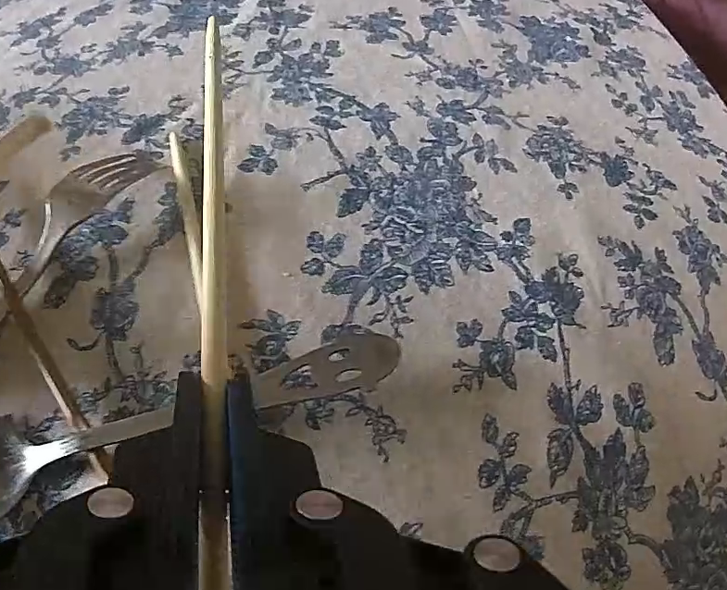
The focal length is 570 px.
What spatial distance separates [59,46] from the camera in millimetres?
293

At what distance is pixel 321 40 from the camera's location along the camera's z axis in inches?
12.09

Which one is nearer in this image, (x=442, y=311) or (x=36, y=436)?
(x=36, y=436)

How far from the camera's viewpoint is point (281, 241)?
0.21 m

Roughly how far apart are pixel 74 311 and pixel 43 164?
9.1 centimetres

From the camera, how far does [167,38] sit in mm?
301

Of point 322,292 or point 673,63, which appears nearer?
point 322,292

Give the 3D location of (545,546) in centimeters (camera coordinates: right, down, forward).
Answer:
(5.8, 7.4, 15.3)

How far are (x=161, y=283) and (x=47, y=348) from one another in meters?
0.05

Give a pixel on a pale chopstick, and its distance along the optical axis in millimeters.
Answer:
(212, 184), 160 millimeters

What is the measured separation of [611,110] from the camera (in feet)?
0.96

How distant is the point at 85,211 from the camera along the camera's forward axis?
0.656ft

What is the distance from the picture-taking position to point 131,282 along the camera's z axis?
0.636 feet

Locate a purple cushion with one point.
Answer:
(726,18)

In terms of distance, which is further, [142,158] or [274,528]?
[142,158]

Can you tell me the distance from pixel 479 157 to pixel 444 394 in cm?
12.0

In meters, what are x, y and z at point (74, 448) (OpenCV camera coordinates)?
(-0.083, 0.048, 0.149)

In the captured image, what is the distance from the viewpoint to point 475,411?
0.18 metres

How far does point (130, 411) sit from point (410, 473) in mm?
88
